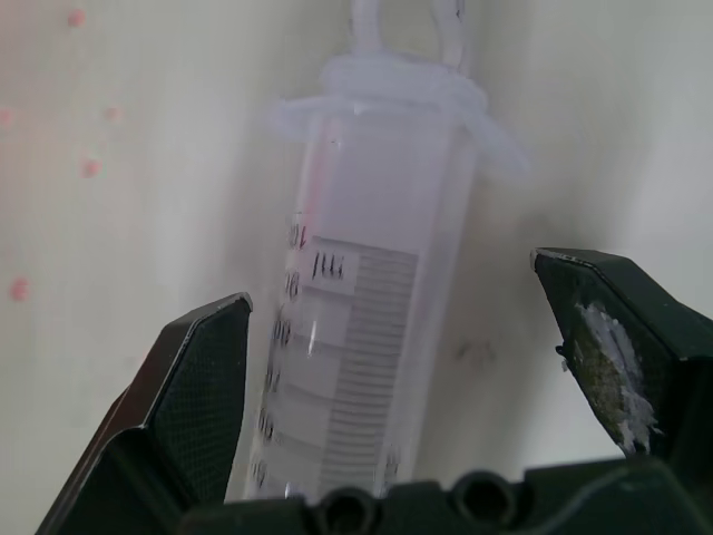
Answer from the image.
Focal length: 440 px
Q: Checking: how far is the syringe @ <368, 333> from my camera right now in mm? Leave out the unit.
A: 87
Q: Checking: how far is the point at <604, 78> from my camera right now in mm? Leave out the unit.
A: 97
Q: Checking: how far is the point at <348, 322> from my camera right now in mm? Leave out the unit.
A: 88
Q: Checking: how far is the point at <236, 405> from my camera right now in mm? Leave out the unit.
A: 91
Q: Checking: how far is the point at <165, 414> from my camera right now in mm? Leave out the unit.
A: 63
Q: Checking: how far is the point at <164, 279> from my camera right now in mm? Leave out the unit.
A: 125
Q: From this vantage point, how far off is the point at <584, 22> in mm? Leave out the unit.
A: 98
